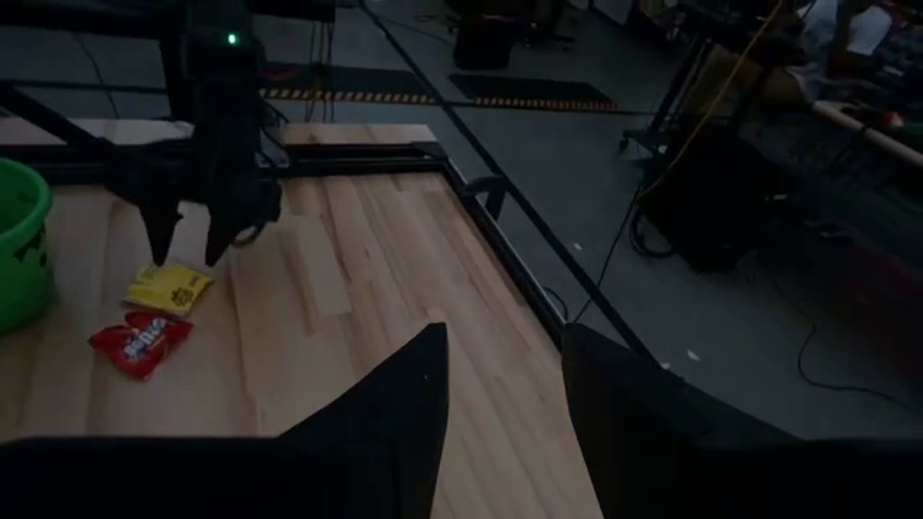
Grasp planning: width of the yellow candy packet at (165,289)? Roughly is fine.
Approximately 7 centimeters.
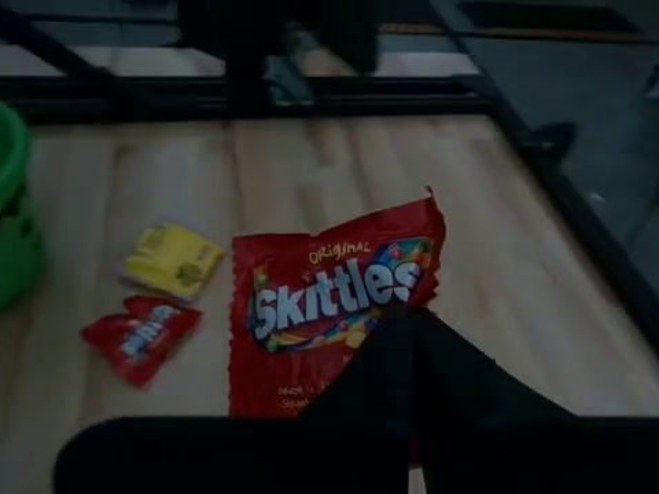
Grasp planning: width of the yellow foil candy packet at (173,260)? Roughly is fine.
Approximately 7 centimeters.
